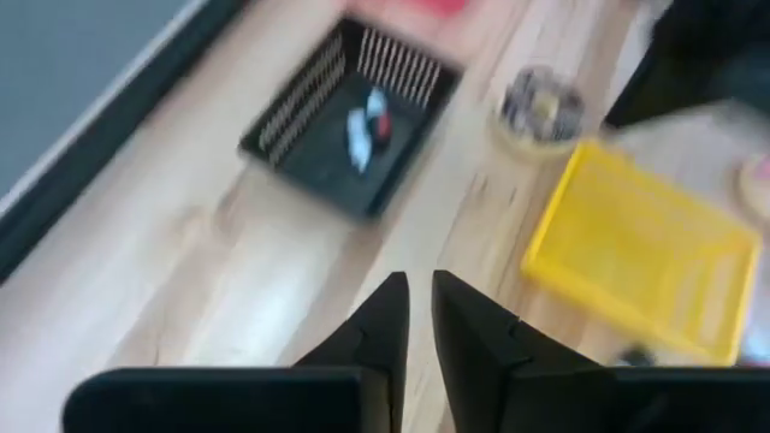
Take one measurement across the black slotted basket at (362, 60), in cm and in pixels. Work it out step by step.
Actual size ≈ 14.7 cm
Opposite edges: (304, 188), (395, 36)
Size in pixels = √((395 - 304)² + (188 - 36)²) = 177 px
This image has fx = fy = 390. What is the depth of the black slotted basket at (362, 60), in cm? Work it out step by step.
Distance from the camera = focal length × actual size / size in pixels = 390 × 14.7 / 177 = 32.4 cm
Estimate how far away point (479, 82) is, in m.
0.38
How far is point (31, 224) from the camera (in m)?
0.28
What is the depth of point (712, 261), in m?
0.31
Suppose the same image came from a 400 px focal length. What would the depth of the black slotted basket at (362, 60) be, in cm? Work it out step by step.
Distance from the camera = focal length × actual size / size in pixels = 400 × 14.7 / 177 = 33.2 cm
